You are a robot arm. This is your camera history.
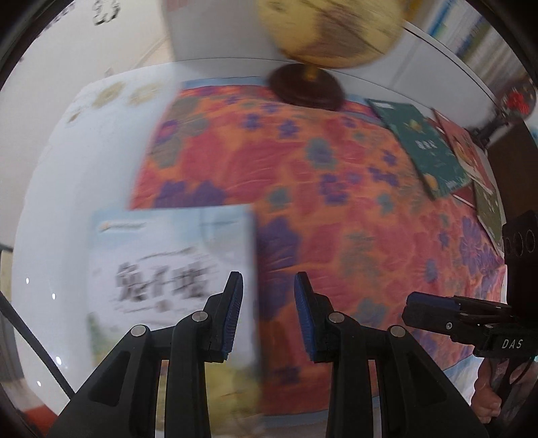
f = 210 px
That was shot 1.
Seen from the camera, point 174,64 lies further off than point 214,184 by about 0.092 m.
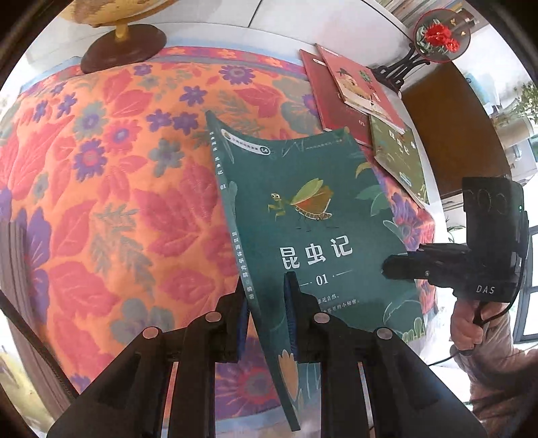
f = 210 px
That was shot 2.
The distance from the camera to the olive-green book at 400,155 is 0.291 m.
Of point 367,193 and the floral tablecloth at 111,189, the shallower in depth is the floral tablecloth at 111,189.
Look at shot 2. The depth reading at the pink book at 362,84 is 0.315 m.
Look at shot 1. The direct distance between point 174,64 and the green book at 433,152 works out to 0.556 m.
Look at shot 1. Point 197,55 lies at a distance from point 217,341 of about 0.481 m.
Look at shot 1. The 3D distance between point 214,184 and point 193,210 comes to 0.058 m.
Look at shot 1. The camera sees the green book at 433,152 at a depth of 0.279 m.
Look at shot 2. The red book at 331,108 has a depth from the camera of 0.256 m.
